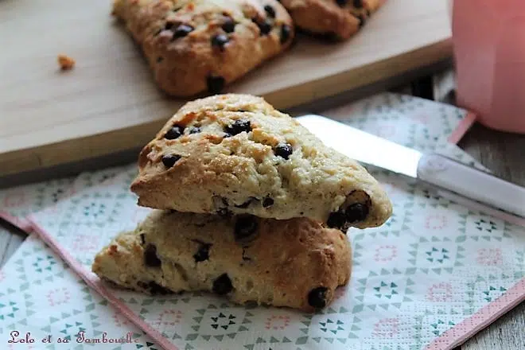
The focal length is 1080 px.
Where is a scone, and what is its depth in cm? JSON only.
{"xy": [253, 168], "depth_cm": 40.0}
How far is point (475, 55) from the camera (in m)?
0.489
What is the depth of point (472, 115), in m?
0.503
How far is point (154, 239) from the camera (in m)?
0.426
